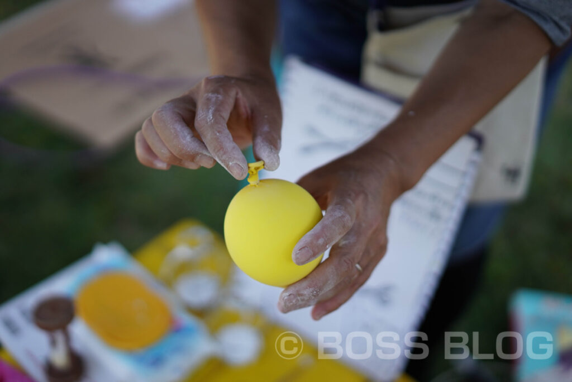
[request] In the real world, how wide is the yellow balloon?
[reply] I'd put it at 6.5 cm.
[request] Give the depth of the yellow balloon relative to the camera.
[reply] Approximately 46.2 cm.
